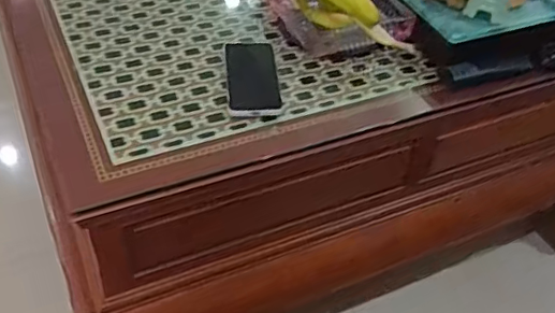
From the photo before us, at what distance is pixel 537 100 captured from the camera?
3.364 ft

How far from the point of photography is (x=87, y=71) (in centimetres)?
85.4

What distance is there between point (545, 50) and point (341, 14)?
1.034 feet

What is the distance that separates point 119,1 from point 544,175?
2.633ft

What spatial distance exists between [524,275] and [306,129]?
73.5 cm

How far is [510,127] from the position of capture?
102.4 cm

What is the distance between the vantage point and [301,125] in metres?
0.813

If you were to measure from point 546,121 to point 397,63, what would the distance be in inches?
13.14

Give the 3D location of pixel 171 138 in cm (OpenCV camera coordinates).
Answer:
(-13.2, -2.3, 76.8)

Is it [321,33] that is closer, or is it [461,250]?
[321,33]

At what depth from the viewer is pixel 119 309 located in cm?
81.0

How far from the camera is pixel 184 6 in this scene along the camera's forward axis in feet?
3.240

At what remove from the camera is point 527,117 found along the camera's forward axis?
1039mm

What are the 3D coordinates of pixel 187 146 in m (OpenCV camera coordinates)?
(-0.111, -0.012, 0.760)

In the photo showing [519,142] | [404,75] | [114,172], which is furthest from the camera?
[519,142]

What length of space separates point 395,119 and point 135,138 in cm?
35.6

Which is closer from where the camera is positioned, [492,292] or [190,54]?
[190,54]

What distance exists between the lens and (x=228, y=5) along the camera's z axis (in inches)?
39.17

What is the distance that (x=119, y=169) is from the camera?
0.729 meters

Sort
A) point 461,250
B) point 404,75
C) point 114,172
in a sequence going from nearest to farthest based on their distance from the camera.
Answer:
1. point 114,172
2. point 404,75
3. point 461,250

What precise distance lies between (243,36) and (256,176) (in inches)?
9.32

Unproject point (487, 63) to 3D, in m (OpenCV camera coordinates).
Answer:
(0.317, -0.139, 0.907)

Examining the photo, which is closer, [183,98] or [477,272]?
[183,98]
